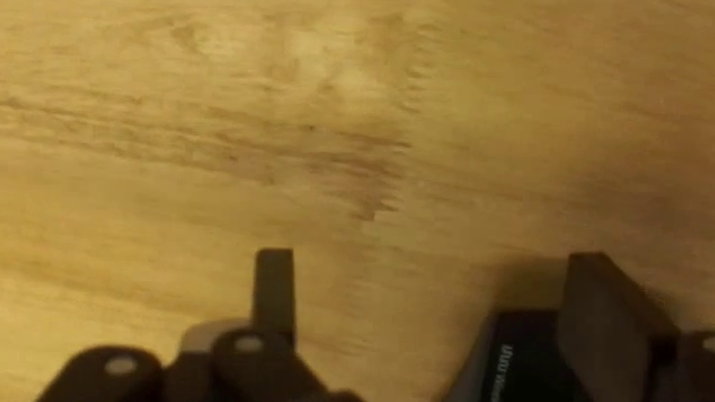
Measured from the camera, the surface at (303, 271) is 9.5 inches away.
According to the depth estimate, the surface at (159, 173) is 9.1 inches from the camera.
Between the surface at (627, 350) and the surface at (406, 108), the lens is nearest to the surface at (627, 350).
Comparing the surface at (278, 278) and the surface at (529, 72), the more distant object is the surface at (529, 72).
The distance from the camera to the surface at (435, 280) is 9.5 inches.
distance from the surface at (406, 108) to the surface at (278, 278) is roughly 3.5 inches
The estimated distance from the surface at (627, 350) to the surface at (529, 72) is 3.8 inches.
